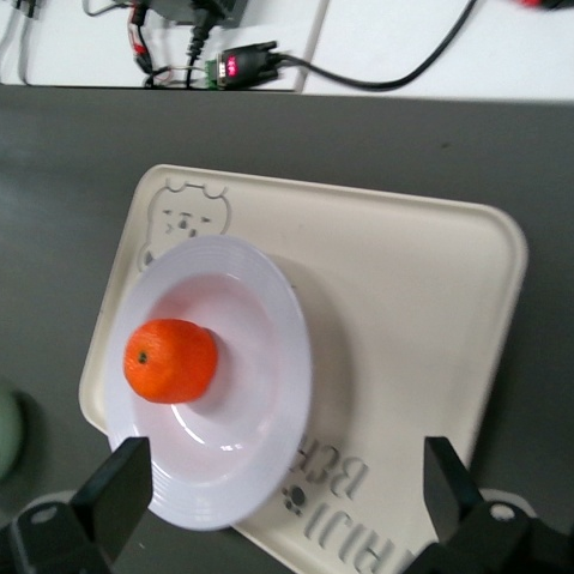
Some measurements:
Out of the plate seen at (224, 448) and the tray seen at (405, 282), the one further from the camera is the plate.
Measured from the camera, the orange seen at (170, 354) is 35.4 cm away.
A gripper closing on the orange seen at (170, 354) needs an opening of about 7.3 cm.
